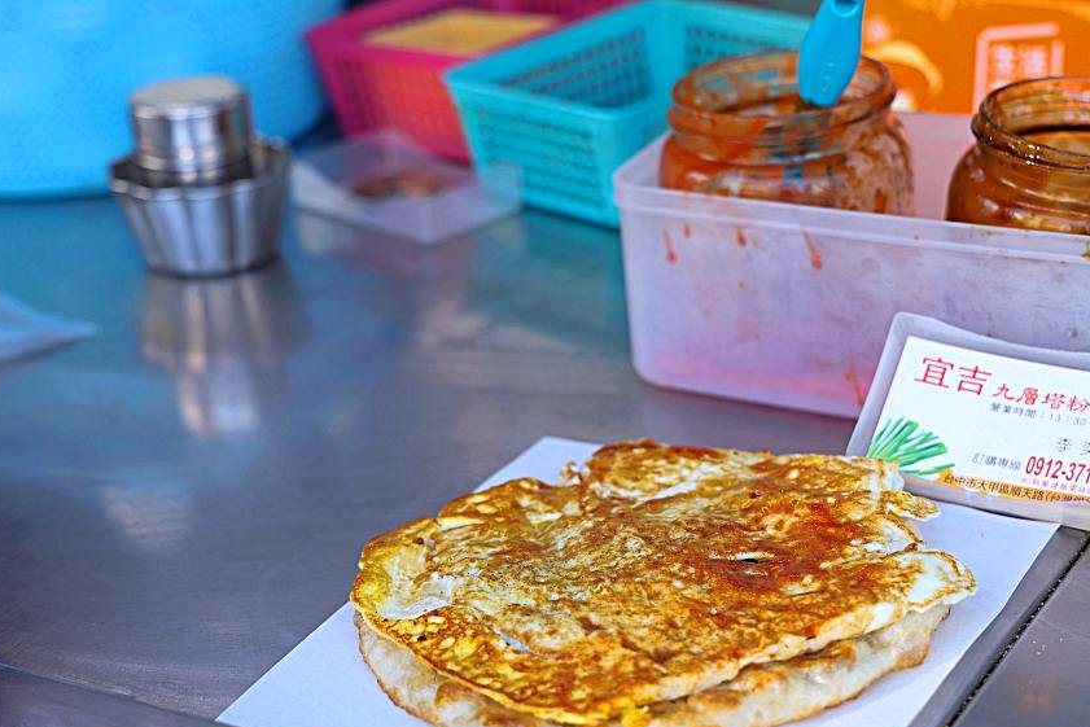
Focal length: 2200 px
1. Determine the additional camera distance of the plastic container at (403, 189) over the glass jar at (1082, 163). Use centimetres.
32.8 cm.
2. Estimate the camera's range to the stainless steel container at (200, 180). Use centimetres.
98.9 cm.
3. Could you check which is nearer to the camera, the point at (651, 566) or the point at (484, 302)?
The point at (651, 566).
